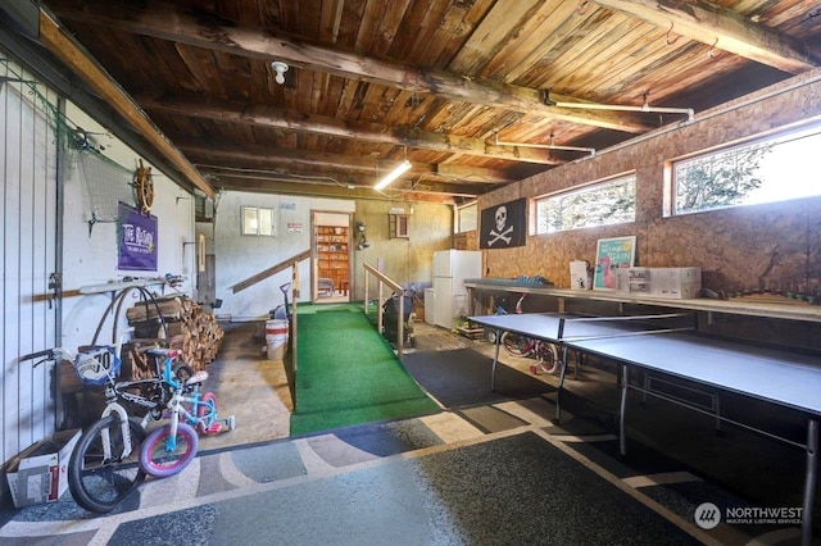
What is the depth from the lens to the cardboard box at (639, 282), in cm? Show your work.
Edges: (640, 267), (640, 293)
True span across the line of sight ≈ 30.6 cm
Span in the image = 293 - 267 = 26 px
Focal length ≈ 320 px
Depth = focal length * true span / span in the image = 320 * 30.6 / 26 = 376.6 cm
